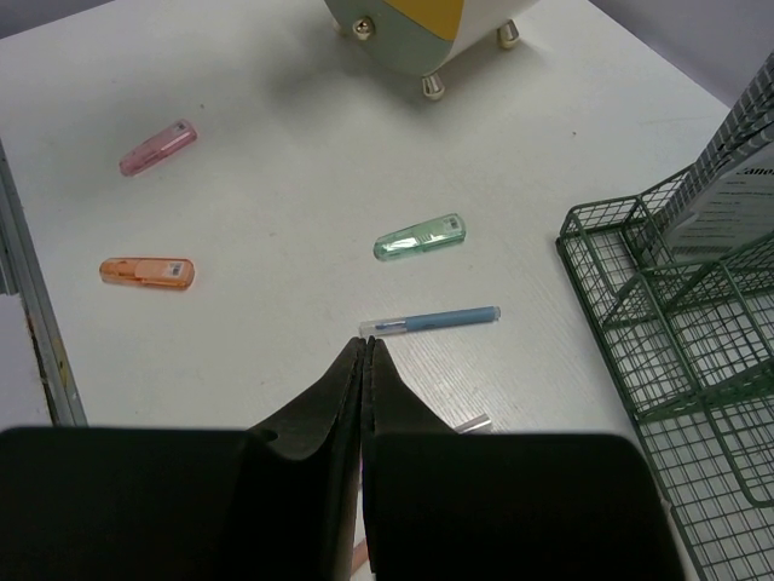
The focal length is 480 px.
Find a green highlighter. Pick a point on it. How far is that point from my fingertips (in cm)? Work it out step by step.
Where the fingertips would meet: pixel (367, 350), depth ≈ 14.9 cm
Green highlighter: pixel (439, 233), depth ≈ 43.4 cm
Ahead = object depth − fingertip depth = 43.4 − 14.9 = 28.5 cm
Right of the fingertips ≈ 5.4 cm
Down from the fingertips ≈ -7.6 cm
Distance = √(ahead² + right² + down²) = √(28.5² + 5.4² + (-7.6)²) = 30.0 cm
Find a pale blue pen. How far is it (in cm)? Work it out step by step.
Location: (487, 314)
Edge pixels: (359, 330), (500, 312)
Span in the image = √((500 − 359)² + (330 − 312)²) = 142 px
Physical span ≈ 11.9 cm
Depth = focal length × physical span / span in the image = 480 × 11.9 / 142 = 40.2 cm
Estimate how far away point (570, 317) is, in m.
0.406
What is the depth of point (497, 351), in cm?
39.4
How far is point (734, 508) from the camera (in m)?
0.336
